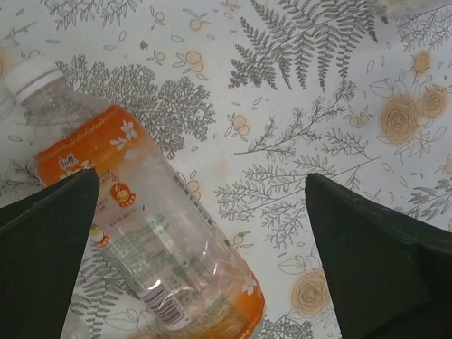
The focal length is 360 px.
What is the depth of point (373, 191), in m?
0.314
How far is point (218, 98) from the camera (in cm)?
27.0
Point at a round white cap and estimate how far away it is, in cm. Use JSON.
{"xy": [36, 71], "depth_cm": 19.5}
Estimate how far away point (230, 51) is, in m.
0.269
